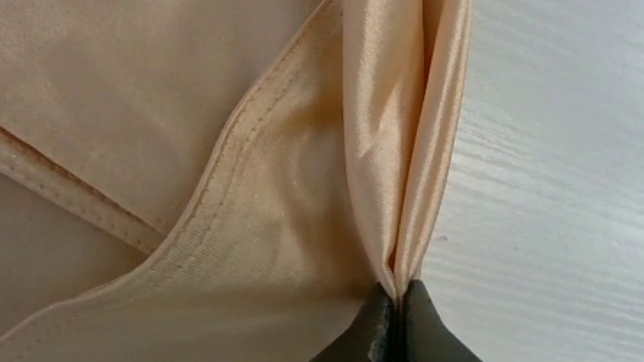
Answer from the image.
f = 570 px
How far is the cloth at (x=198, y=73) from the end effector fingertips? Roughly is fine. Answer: The straight-line distance between the gripper tips and the cloth at (x=198, y=73) is 8 centimeters.
